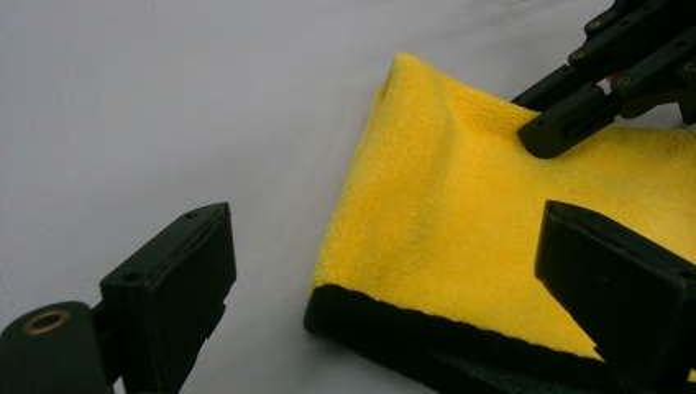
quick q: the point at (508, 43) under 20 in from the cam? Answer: Yes
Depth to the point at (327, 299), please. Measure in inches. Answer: Roughly 5.2 in
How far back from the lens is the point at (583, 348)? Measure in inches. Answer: Roughly 5.2 in
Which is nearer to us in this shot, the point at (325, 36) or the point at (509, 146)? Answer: The point at (509, 146)
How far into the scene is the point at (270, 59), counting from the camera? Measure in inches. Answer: Roughly 8.9 in
